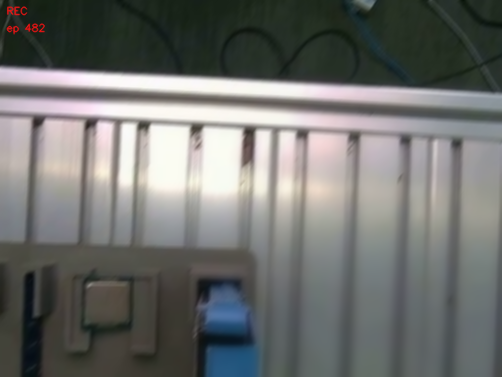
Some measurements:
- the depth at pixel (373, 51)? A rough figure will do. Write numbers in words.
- One hundred twenty-seven centimetres
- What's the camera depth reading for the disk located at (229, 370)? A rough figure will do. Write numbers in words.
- Seventeen centimetres
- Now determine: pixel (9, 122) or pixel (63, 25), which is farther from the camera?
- Pixel (63, 25)
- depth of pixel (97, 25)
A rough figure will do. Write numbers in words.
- One hundred twenty-one centimetres
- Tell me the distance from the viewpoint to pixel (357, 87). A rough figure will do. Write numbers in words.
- Thirty-six centimetres
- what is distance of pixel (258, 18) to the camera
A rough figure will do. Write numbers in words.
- One hundred twenty-four centimetres
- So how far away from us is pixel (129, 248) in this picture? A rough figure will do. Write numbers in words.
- Thirty-two centimetres
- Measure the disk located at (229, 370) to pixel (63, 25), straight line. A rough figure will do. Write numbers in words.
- One hundred twenty-five centimetres
